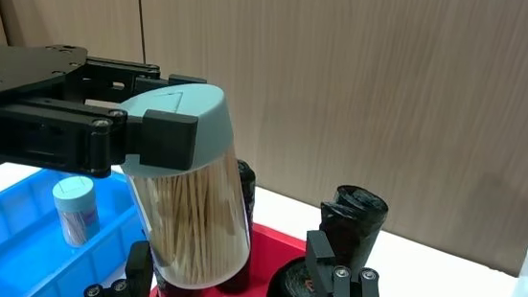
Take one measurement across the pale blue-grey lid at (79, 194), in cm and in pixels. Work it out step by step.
Actual size ≈ 4.9 cm
Edges: (53, 194), (94, 194)
Apparent size = 94 - 53 = 41 px
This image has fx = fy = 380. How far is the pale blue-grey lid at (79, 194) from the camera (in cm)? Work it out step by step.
Distance = focal length * actual size / apparent size = 380 * 4.9 / 41 = 45.4 cm
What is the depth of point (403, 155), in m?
0.485
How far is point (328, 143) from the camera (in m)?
0.537
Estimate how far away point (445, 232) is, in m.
0.493
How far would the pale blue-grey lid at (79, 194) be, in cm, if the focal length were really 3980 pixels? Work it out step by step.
Distance = focal length * actual size / apparent size = 3980 * 4.9 / 41 = 475.7 cm
